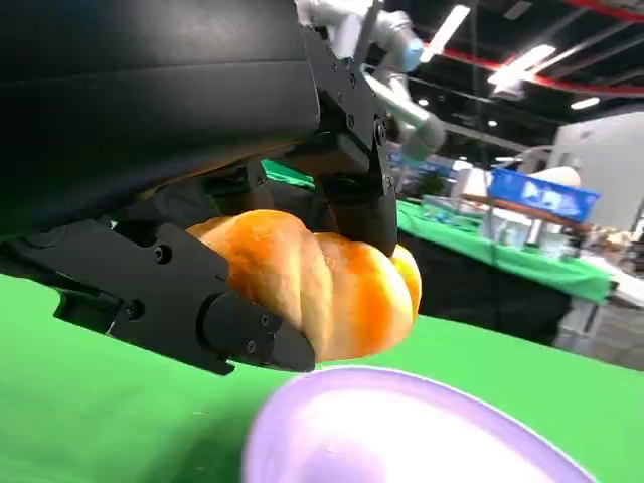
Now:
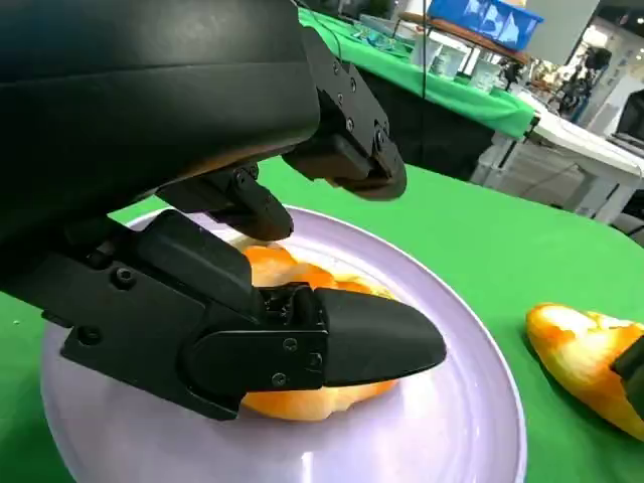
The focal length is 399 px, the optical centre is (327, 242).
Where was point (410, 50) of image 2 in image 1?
[476, 225]
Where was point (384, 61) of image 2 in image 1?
[454, 235]
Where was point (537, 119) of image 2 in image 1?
[615, 283]
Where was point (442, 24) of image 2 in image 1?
[502, 203]
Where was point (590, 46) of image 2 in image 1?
out of view
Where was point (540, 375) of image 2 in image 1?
out of view
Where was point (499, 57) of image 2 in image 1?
[562, 227]
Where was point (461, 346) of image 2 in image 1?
out of view
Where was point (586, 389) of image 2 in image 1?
out of view
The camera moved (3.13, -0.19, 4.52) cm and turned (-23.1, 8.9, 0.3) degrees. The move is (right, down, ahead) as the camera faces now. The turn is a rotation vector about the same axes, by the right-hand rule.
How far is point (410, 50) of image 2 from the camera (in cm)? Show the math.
In image 1: (476, 225)
Lens distortion: small
Corrected for the turn = (476, 225) rotated by (23.1, -8.9, -0.3) degrees = (419, 55)
Disparity in x = 419 − 410 = 9 px, too small to triangulate
Depth by eye ≈ 98.5 cm
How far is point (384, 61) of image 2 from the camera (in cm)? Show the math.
In image 1: (454, 235)
Lens distortion: small
Corrected for the turn = (454, 235) rotated by (23.1, -8.9, -0.3) degrees = (396, 66)
Disparity in x = 396 − 384 = 12 px
Pixels from centre = 396 − 327 = 69 px
Depth = (focal length × move right − pixels from centre × move ahead) / disparity = (399 × 3.13 − 69 × 4.52) / 12 = (1248.87 − 311.88) / 12 = 936.99 / 12 = 78.1 cm
